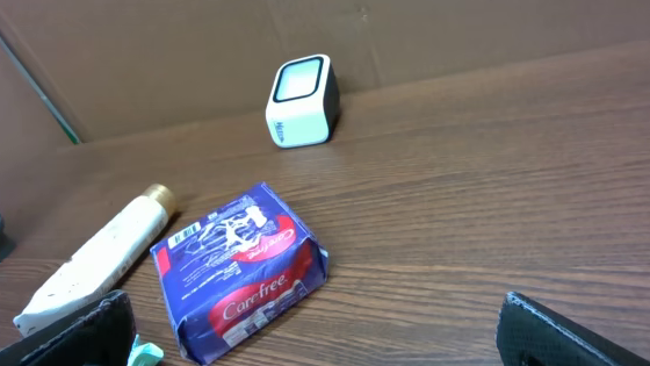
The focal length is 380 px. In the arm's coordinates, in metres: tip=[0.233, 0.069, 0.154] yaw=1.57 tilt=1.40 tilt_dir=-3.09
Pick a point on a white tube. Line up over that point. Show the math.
White tube: at (88, 274)
Where the gripper would land: below the image
Offset right in the image ≈ -0.288 m
Offset up in the image ≈ 0.197 m
Image right, in the arm's axes = (cos(yaw), sin(yaw)) = (cos(1.57), sin(1.57)) = (0.001, 1.000)
Image up, in the arm's axes = (-sin(yaw), cos(yaw)) = (-1.000, 0.001)
Move = offset right · image right + offset up · image up = -0.288 · (0.001, 1.000) + 0.197 · (-1.000, 0.001) = (-0.197, -0.288) m
Goal = tip + move = (0.233, 0.069) + (-0.197, -0.288) = (0.036, -0.219) m
Length of the move = √((-0.197)² + (-0.288)²) = 0.349 m
Lined up before moving (within 0.02 m)? 0.349 ≥ 0.02, so no
